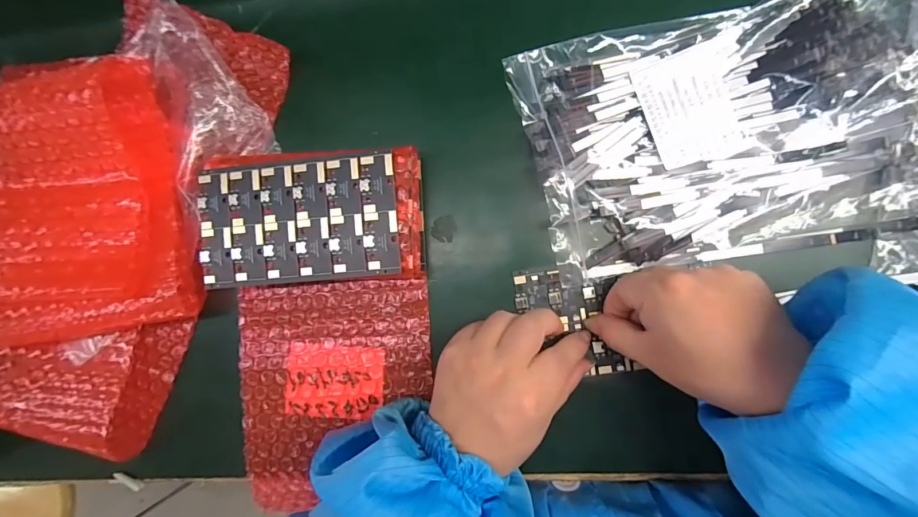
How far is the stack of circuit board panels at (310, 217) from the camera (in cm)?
27.7
